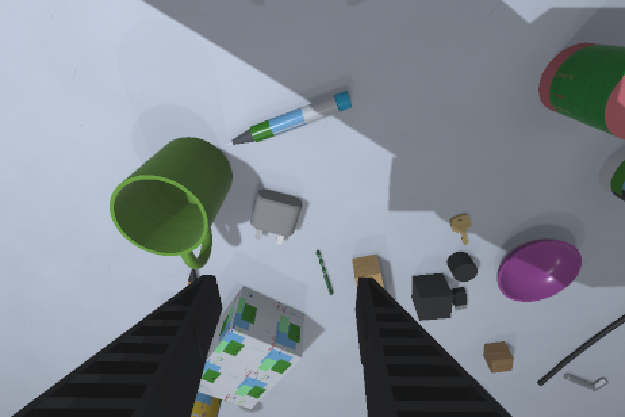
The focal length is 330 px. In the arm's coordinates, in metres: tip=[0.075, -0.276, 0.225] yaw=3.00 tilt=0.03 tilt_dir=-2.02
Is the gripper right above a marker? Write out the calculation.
Marker: pixel (295, 118)
Going straight down, the gripper lands at: (306, 123)
Error right in the picture ≈ -0.009 m
Error up in the picture ≈ 0.005 m
Picture right, in the arm's axes = (cos(yaw), sin(yaw)) = (cos(3.00), sin(3.00)) = (-0.990, 0.141)
Picture up, in the arm's axes = (-sin(yaw), cos(yaw)) = (-0.141, -0.990)
Move = error right × picture right + error up × picture up = -0.009 × (-0.990, 0.141) + 0.005 × (-0.141, -0.990) = (0.008, -0.006) m
Goal = tip + move = (0.075, -0.276) + (0.008, -0.006) = (0.083, -0.282) m
Length of the move = √(0.008² + (-0.006)²) = 0.010 m
Lined up (within 0.02 m)? 0.010 < 0.02, so yes
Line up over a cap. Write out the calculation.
Cap: pixel (461, 267)
Going straight down, the gripper lands at: (306, 123)
Error right in the picture ≈ 0.165 m
Error up in the picture ≈ -0.151 m
Picture right, in the arm's axes = (cos(yaw), sin(yaw)) = (cos(3.00), sin(3.00)) = (-0.990, 0.141)
Picture up, in the arm's axes = (-sin(yaw), cos(yaw)) = (-0.141, -0.990)
Move = error right × picture right + error up × picture up = 0.165 × (-0.990, 0.141) + (-0.151) × (-0.141, -0.990) = (-0.142, 0.173) m
Goal = tip + move = (0.075, -0.276) + (-0.142, 0.173) = (-0.067, -0.103) m
Length of the move = √((-0.142)² + 0.173²) = 0.224 m
Lined up to begin with (within 0.02 m)? 0.224 ≥ 0.02, so no
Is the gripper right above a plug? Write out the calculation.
Plug: pixel (275, 214)
Going straight down, the gripper lands at: (306, 123)
Error right in the picture ≈ -0.030 m
Error up in the picture ≈ -0.084 m
Picture right, in the arm's axes = (cos(yaw), sin(yaw)) = (cos(3.00), sin(3.00)) = (-0.990, 0.141)
Picture up, in the arm's axes = (-sin(yaw), cos(yaw)) = (-0.141, -0.990)
Move = error right × picture right + error up × picture up = -0.030 × (-0.990, 0.141) + (-0.084) × (-0.141, -0.990) = (0.042, 0.079) m
Goal = tip + move = (0.075, -0.276) + (0.042, 0.079) = (0.117, -0.197) m
Length of the move = √(0.042² + 0.079²) = 0.089 m
Lined up (within 0.02 m)? 0.089 ≥ 0.02, so no
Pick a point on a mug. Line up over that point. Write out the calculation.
Mug: pixel (169, 209)
Going straight down, the gripper lands at: (306, 123)
Error right in the picture ≈ -0.127 m
Error up in the picture ≈ -0.077 m
Picture right, in the arm's axes = (cos(yaw), sin(yaw)) = (cos(3.00), sin(3.00)) = (-0.990, 0.141)
Picture up, in the arm's axes = (-sin(yaw), cos(yaw)) = (-0.141, -0.990)
Move = error right × picture right + error up × picture up = -0.127 × (-0.990, 0.141) + (-0.077) × (-0.141, -0.990) = (0.137, 0.058) m
Goal = tip + move = (0.075, -0.276) + (0.137, 0.058) = (0.212, -0.218) m
Length of the move = √(0.137² + 0.058²) = 0.149 m
Lined up to begin with (within 0.02 m)? 0.149 ≥ 0.02, so no
